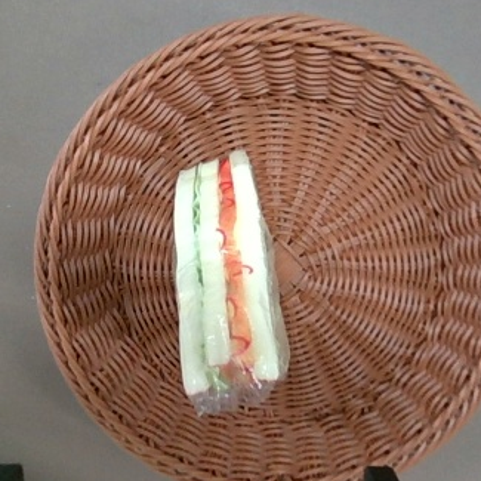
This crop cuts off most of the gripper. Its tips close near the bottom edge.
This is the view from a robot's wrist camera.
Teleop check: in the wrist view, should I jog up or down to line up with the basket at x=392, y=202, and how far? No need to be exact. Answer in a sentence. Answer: According to the wrist camera, the basket sits relative to the claw's center line at 7 centimeters up.
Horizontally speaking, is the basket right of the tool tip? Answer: yes
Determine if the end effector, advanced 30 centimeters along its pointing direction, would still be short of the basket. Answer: no
